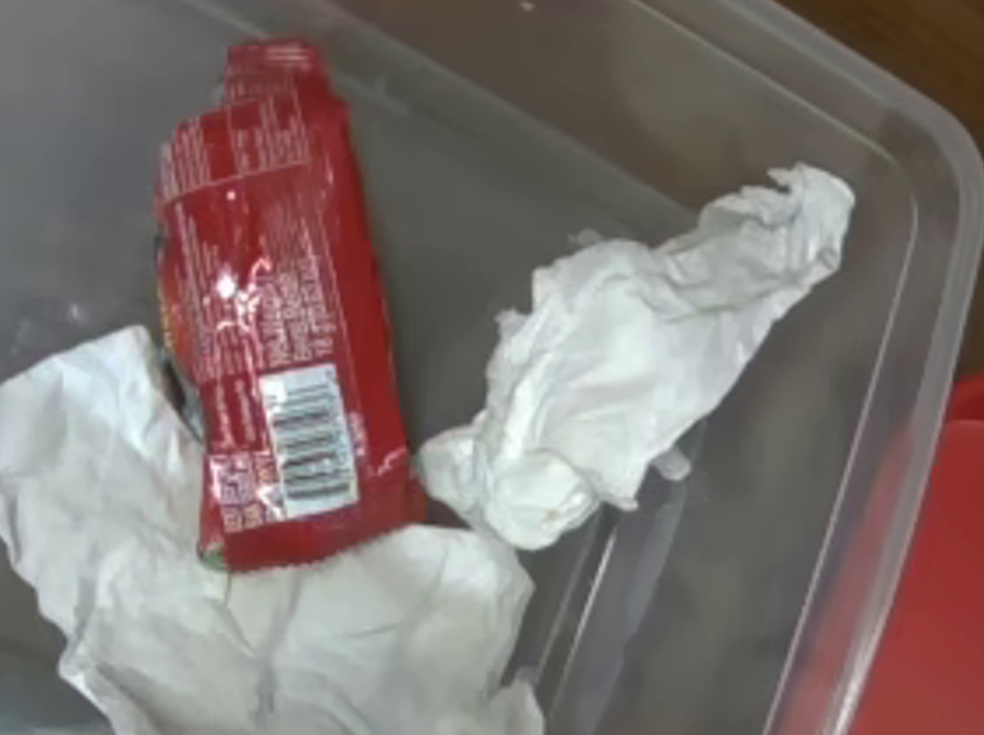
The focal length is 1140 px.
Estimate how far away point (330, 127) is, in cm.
25.2
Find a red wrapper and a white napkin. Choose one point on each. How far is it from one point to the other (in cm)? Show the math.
Red wrapper: at (267, 285), depth ≈ 24.9 cm
White napkin: at (299, 677), depth ≈ 26.0 cm
Offset across the image ≈ 8.8 cm
Depth offset = 26.0 - 24.9 = 1.1 cm
Straight-line distance = √(offset across the image² + depth offset²) = √(8.8² + 1.1²) = 8.9 cm
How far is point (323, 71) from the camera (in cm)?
27.0
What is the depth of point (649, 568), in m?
0.314
